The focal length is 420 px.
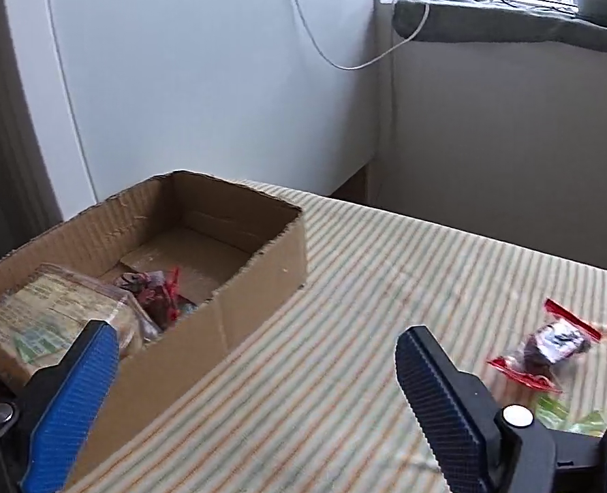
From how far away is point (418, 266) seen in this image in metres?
0.34

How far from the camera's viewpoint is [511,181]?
69.5 cm

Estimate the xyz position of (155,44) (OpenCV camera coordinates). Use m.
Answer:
(-0.133, -0.186, 0.337)

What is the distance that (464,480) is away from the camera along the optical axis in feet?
0.23

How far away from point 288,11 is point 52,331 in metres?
0.47

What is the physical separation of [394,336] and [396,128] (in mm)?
599

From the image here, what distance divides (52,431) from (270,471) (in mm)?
158

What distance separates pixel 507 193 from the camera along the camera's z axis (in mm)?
711

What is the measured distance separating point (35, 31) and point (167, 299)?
0.23 meters

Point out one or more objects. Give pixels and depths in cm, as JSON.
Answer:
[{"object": "open cardboard box", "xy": [251, 284], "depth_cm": 26.0}, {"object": "large tan packet", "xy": [40, 325], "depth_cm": 21.1}, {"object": "small red-and-dark packet", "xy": [157, 293], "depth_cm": 28.3}, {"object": "green-yellow snack", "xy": [572, 417], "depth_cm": 20.5}, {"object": "striped cloth", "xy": [318, 468], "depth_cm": 19.9}, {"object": "red-edged dark snack", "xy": [548, 343], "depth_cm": 22.5}]

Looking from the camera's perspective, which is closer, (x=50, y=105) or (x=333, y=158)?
(x=50, y=105)

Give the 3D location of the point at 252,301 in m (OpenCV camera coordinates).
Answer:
(-0.033, 0.036, 0.269)

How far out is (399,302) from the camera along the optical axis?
0.31 m

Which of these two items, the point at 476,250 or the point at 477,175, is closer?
the point at 476,250

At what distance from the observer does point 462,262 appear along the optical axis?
13.20 inches

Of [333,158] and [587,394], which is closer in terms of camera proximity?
[587,394]

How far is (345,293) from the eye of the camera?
0.32 m

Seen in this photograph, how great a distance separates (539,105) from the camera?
60.3 cm
